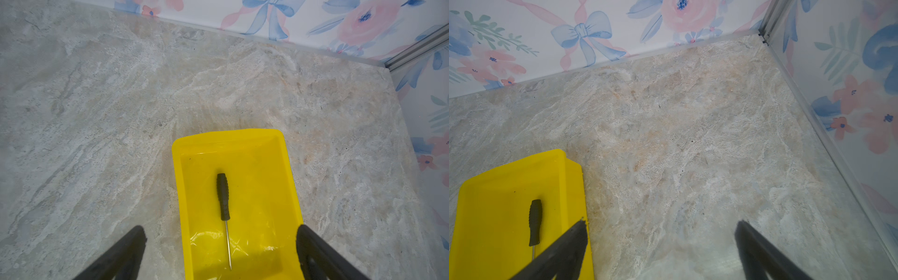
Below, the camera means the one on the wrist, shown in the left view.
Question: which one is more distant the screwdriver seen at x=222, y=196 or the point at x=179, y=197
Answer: The screwdriver seen at x=222, y=196.

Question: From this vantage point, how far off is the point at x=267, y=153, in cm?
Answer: 29.5 cm.

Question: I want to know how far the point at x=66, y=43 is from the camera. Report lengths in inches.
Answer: 11.1 in.

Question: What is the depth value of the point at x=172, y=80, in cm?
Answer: 31.6 cm.

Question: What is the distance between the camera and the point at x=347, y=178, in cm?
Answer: 37.0 cm.

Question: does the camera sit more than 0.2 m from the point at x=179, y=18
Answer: Yes.

